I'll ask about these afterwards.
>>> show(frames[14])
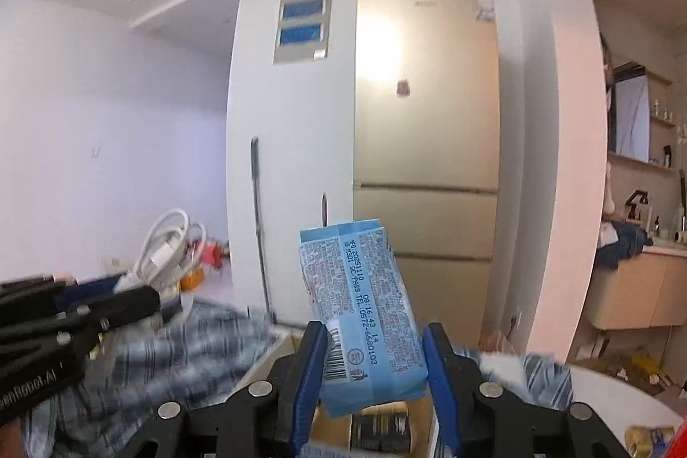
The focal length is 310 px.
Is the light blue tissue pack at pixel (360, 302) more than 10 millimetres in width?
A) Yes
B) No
A

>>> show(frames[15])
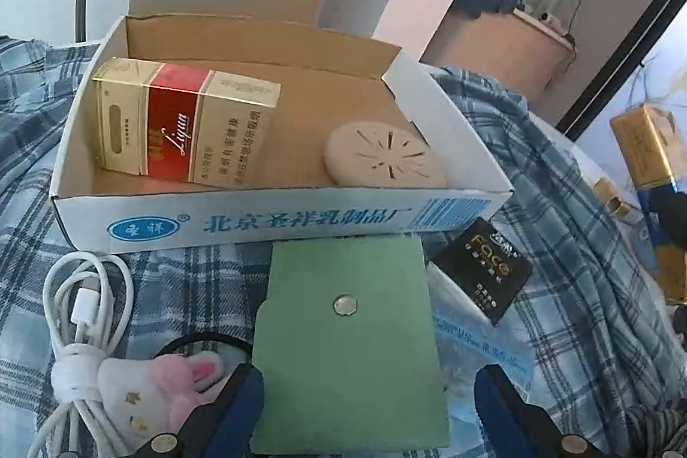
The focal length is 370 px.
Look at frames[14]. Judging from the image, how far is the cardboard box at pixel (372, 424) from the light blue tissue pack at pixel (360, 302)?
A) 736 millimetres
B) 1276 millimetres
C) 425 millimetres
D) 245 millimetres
D

